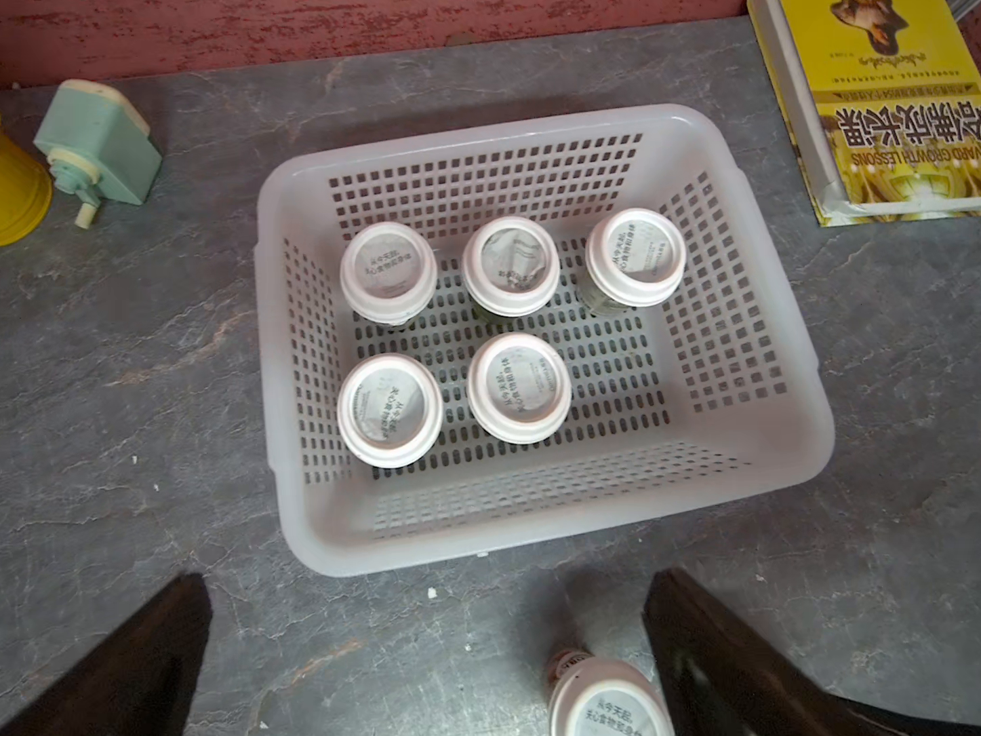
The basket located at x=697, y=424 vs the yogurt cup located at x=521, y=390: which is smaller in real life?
the yogurt cup

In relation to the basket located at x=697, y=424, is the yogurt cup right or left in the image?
left

